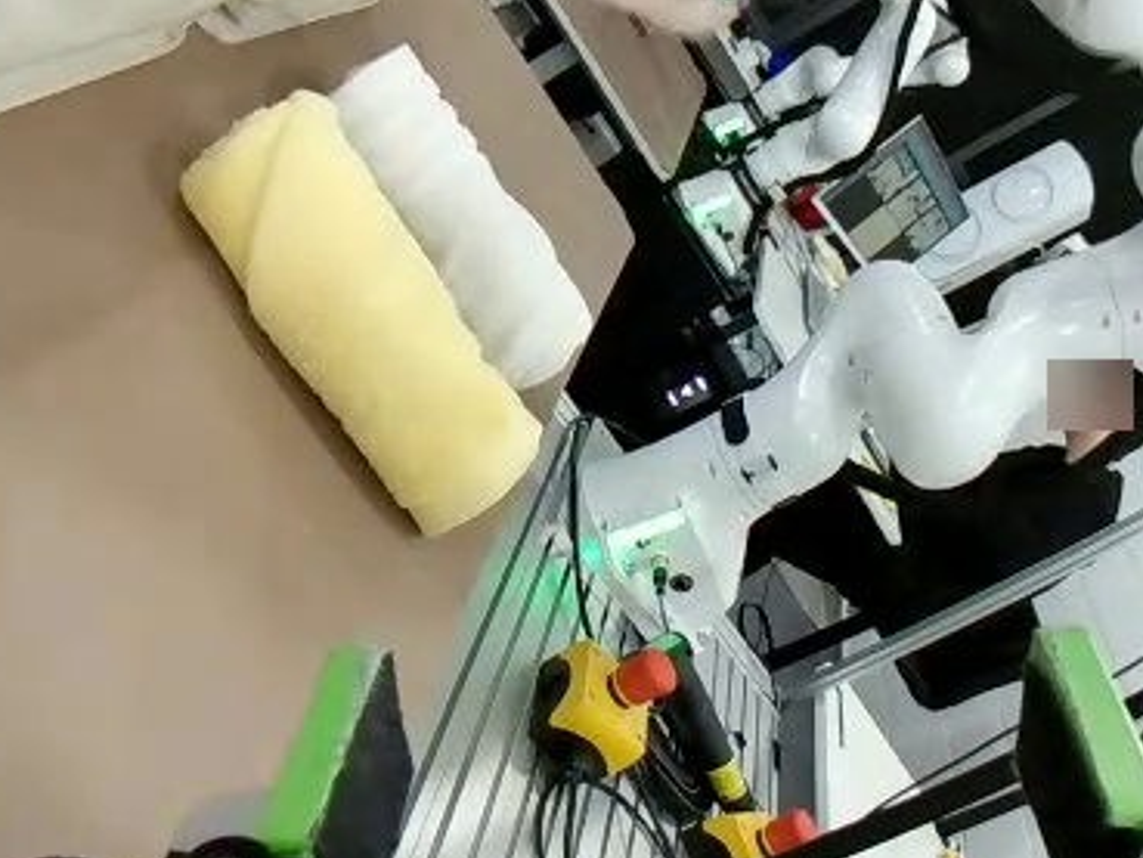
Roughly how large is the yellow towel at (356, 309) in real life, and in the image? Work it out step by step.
True span ≈ 21.3 cm
Edge pixels: (238, 124), (485, 510)
Span in the image = √((485 − 238)² + (510 − 124)²) = 458 px
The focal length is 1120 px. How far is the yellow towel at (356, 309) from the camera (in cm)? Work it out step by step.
Distance from the camera = focal length × true span ÷ span in the image = 1120 × 21.3 ÷ 458 = 52.1 cm
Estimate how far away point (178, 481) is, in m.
0.404
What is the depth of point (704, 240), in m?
2.124
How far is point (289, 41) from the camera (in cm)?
66.3
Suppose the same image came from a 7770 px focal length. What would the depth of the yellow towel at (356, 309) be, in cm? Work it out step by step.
Distance from the camera = focal length × true span ÷ span in the image = 7770 × 21.3 ÷ 458 = 361.4 cm
